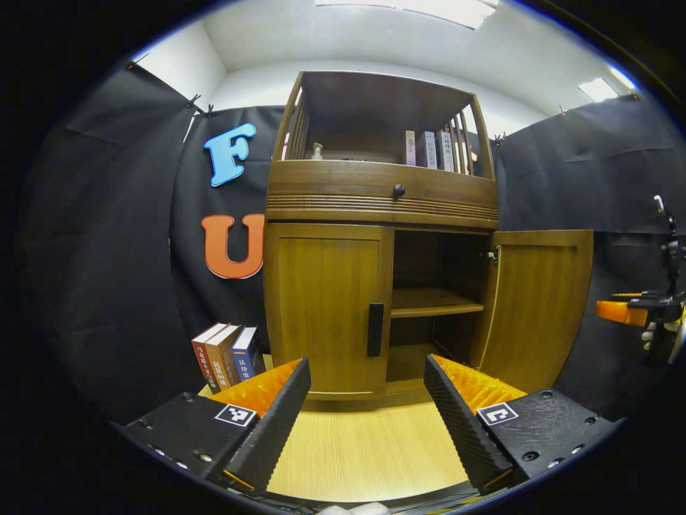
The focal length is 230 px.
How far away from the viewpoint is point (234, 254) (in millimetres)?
851

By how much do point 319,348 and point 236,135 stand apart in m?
1.004

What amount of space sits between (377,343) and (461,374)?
36.7 centimetres

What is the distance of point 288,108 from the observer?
0.443 metres

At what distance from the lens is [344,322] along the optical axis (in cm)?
46.1

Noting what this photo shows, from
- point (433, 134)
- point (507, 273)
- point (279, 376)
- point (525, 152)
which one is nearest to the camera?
point (279, 376)

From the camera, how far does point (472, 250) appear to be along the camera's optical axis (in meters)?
0.546

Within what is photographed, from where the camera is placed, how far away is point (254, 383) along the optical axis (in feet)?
0.344

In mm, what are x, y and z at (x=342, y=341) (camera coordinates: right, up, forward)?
(-5, -206, 466)

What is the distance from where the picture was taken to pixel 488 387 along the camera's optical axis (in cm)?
8.2

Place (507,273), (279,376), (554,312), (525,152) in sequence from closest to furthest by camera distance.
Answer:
1. (279,376)
2. (554,312)
3. (507,273)
4. (525,152)

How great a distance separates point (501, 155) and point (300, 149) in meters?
1.129

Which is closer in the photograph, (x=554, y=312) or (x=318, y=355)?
(x=554, y=312)

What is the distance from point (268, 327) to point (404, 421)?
0.471 meters

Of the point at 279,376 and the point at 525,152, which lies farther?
the point at 525,152

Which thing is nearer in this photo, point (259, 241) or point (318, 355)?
point (318, 355)

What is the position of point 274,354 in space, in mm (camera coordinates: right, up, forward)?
(-162, -244, 458)

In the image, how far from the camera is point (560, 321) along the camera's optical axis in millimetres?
243

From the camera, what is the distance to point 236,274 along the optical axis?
0.853 metres

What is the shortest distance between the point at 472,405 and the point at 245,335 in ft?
1.828

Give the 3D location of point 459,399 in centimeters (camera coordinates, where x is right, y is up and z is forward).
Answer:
(5.3, -7.8, 7.9)

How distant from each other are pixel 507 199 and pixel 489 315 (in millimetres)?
910

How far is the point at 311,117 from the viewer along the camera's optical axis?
0.689 meters
